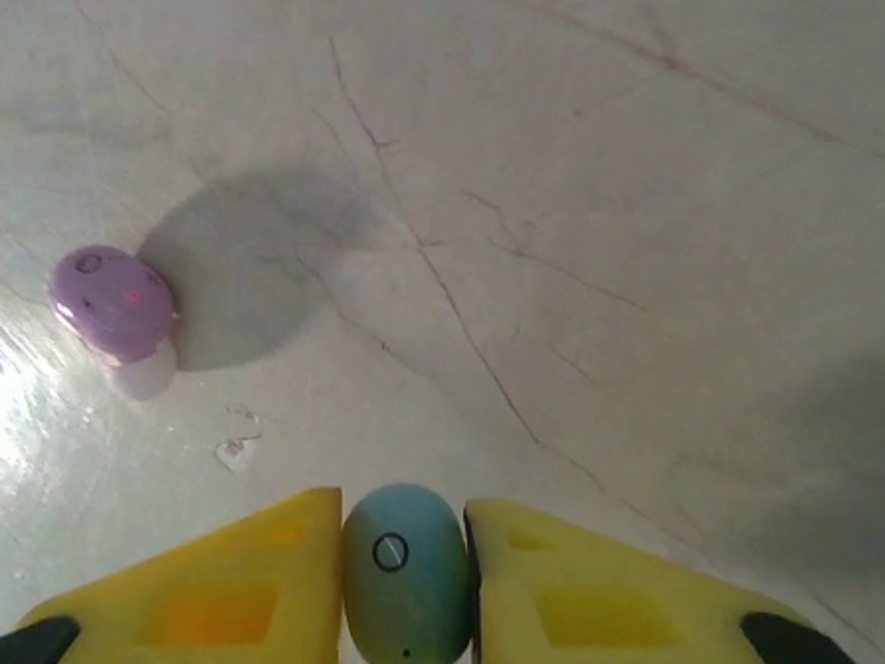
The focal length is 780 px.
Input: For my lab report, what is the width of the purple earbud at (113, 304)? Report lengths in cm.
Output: I'd say 2.1 centimeters.
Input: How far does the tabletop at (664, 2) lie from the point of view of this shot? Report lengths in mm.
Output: About 86 millimeters.
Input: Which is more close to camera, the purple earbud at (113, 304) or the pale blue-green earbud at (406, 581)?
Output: the pale blue-green earbud
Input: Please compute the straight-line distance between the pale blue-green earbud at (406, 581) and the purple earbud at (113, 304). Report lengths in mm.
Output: I'd say 67 millimeters.
